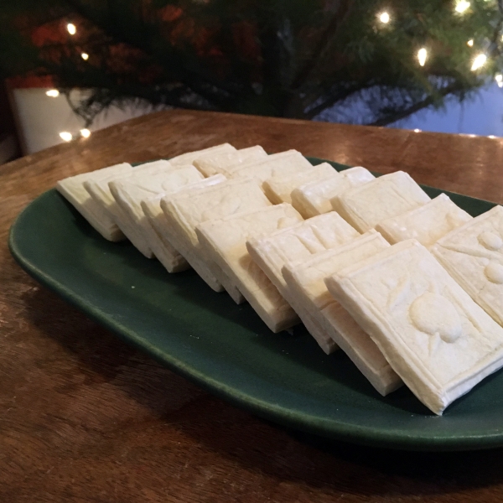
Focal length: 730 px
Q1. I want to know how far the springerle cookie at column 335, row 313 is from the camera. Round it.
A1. about 11in

